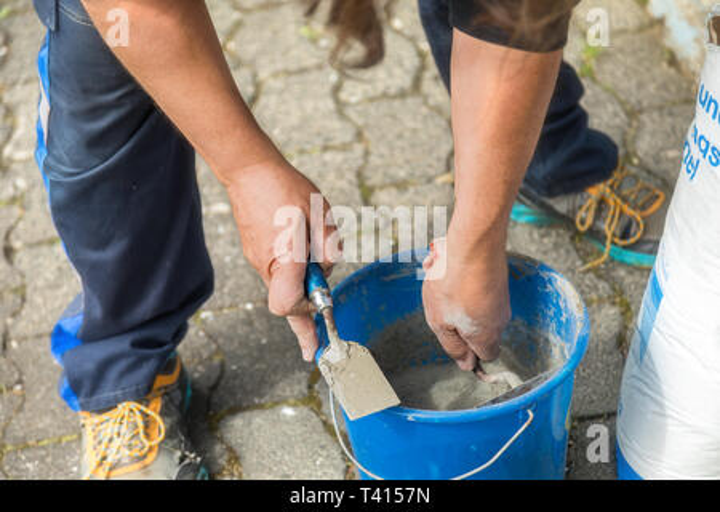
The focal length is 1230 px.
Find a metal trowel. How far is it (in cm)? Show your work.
Position in the image: (348, 360)
Edges: (308, 264), (372, 413)
Size in pixels = sqrt((372 - 308)^2 + (413 - 264)^2) = 162 px
True size: about 16.4 cm
Distance = focal length * true size / size in pixels = 1230 * 16.4 / 162 = 124.5 cm
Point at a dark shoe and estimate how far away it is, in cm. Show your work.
Position in the image: (605, 216)
Edges: (516, 204), (663, 226)
Size in pixels = sqrt((663 - 516)^2 + (226 - 204)^2) = 149 px
True size: about 20.4 cm
Distance = focal length * true size / size in pixels = 1230 * 20.4 / 149 = 168.4 cm
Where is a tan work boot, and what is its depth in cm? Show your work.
Position in the image: (143, 436)
Edges: (82, 476), (189, 400)
Size in pixels = sqrt((189 - 82)^2 + (476 - 400)^2) = 131 px
True size: about 16.0 cm
Distance = focal length * true size / size in pixels = 1230 * 16.0 / 131 = 150.2 cm
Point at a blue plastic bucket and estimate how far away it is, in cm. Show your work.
Position in the image: (469, 429)
Edges: (319, 333), (568, 420)
Size in pixels = sqrt((568 - 319)^2 + (420 - 333)^2) = 264 px
True size: about 27.9 cm
Distance = focal length * true size / size in pixels = 1230 * 27.9 / 264 = 130.0 cm
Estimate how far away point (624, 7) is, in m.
2.094
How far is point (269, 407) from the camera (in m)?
1.583
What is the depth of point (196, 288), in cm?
150.5
